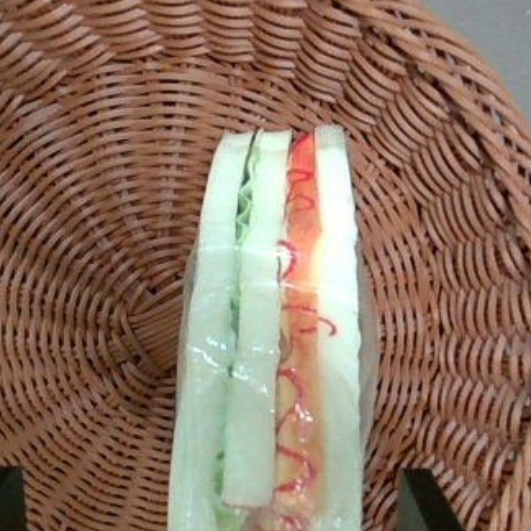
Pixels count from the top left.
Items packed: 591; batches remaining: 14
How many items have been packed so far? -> 591 items
If I wanted my jaws lined up with the sandwich near 269,364, how far would I slide sideways? -> The off-center distance of the sandwich near 269,364 from the gripper centerline is 1.4cm to the right.
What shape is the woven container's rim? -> Rounded, curved
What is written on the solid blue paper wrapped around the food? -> The food isn't wrapped in blue paper; its wrapping is clear plastic.
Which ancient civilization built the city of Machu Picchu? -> Machu Picchu was built by the Inca.
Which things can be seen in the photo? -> A wrapped sandwich, a wicker basket and dark gripper tips
The sandwich near 269,364: how far in front of the fingers, along the direction the hand points? -> Depth-wise, along the approach, the sandwich near 269,364 lies in front of the fingers by 0.7cm.
